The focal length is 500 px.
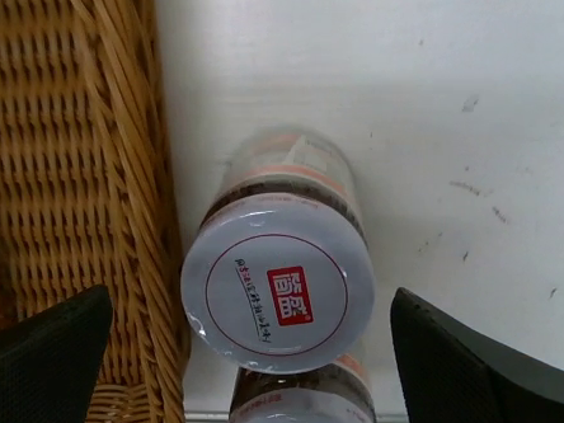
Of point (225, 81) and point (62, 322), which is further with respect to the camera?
point (225, 81)

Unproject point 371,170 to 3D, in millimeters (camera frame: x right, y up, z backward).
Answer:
(42, 19, -235)

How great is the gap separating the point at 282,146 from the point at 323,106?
0.033m

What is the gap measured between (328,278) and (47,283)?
0.174 meters

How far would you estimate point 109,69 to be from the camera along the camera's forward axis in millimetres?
163

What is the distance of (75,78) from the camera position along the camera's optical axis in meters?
0.220

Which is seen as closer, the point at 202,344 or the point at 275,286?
the point at 275,286

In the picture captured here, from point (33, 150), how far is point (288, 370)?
0.527 ft

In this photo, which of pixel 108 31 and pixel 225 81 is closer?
pixel 108 31

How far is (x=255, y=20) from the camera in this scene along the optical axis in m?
0.213

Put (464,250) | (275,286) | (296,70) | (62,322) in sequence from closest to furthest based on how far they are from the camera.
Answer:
(62,322) → (275,286) → (296,70) → (464,250)

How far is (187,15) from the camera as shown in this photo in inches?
8.41

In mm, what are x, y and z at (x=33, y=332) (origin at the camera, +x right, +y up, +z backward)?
(-53, -26, -102)

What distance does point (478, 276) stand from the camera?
0.829 ft

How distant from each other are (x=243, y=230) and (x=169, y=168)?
0.327ft

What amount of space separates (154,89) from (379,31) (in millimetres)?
97

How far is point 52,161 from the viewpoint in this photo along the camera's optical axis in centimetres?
23.3

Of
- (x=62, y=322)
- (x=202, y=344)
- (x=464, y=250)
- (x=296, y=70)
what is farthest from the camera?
(x=202, y=344)

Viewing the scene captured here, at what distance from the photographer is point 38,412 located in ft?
0.327

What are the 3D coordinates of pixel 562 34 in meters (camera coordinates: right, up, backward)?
(0.115, 0.072, -0.209)

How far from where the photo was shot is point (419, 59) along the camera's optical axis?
0.216 metres

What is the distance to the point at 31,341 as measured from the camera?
9.8 centimetres

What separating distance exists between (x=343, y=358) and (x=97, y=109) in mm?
134
